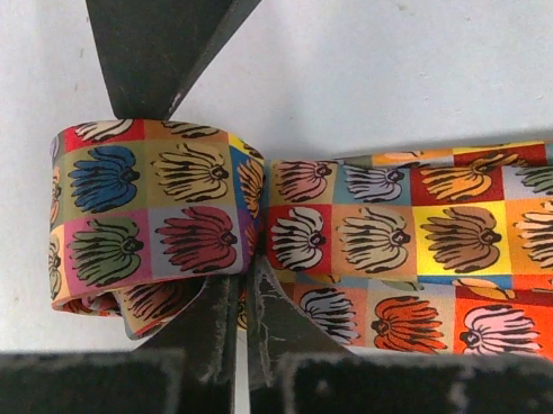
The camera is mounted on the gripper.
Depth check: is the flat strip at <505, 252> in front of the spot at <47, 338> from the camera's point of view? (yes/no)
yes
Which is the closer of the two, the coil at <149, 213> or the spot at <399, 169>?
The closer one is the coil at <149, 213>.
Tell which is farther away: the spot at <536, 277> or the spot at <95, 81>.
I think the spot at <95, 81>.
If I drew a straight line from the flat strip at <505, 252> to the spot at <215, 323>, how long would it be? Roughly is fine.
Estimated: 8 centimetres.
